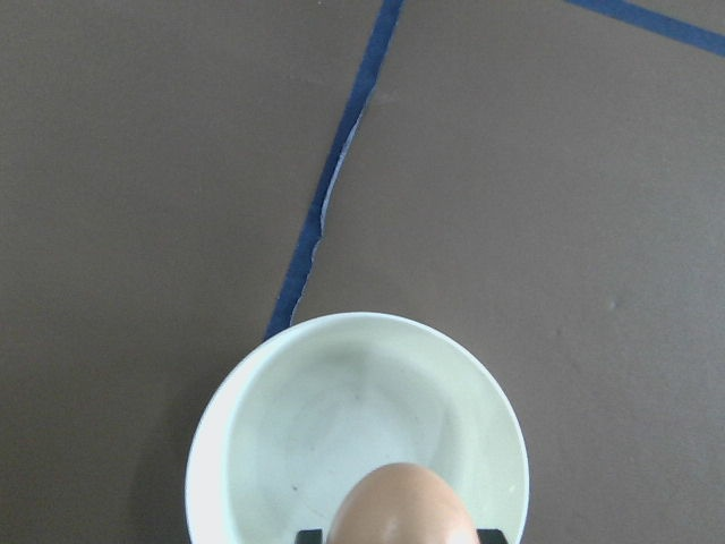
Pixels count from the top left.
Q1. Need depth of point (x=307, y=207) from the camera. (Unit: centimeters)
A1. 24

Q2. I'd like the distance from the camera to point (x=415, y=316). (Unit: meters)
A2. 0.24

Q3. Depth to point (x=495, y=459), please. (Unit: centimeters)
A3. 21

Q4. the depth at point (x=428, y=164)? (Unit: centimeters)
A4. 24

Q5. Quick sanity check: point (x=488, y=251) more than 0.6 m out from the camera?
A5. No.

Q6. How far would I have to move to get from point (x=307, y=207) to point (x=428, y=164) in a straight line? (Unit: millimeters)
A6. 59

